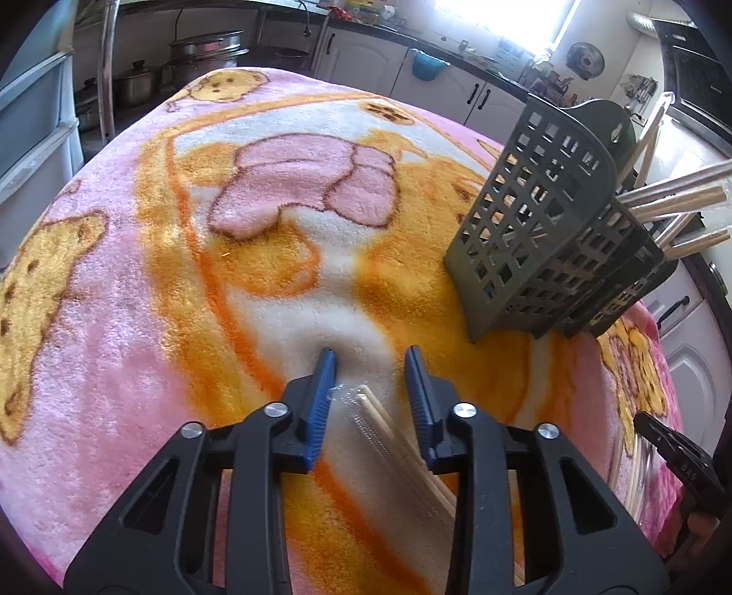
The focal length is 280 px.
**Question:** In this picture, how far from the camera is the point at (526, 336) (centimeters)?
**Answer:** 16.5 cm

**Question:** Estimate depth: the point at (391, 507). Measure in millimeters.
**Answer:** 86 mm

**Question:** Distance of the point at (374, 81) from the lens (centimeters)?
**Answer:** 112.2 cm

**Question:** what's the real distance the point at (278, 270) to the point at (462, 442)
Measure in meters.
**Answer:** 0.113 m

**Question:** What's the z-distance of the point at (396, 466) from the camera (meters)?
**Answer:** 0.097 m

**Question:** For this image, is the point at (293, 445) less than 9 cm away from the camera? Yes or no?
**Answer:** yes

